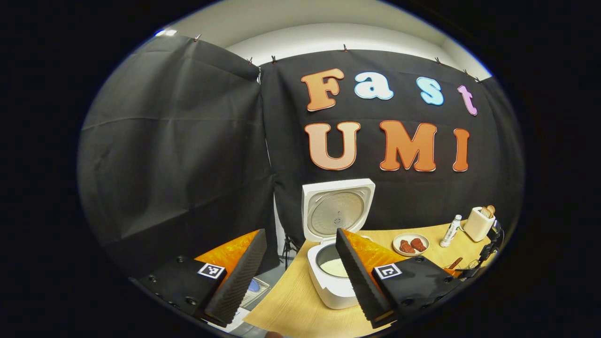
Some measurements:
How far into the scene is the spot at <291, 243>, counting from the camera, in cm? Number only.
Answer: 115.8
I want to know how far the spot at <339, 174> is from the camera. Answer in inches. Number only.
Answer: 32.6
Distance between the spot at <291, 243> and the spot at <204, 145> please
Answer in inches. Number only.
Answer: 43.5
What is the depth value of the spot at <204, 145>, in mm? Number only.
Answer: 523
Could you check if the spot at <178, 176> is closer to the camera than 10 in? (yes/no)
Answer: No.
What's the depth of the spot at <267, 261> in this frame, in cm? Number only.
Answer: 100.3
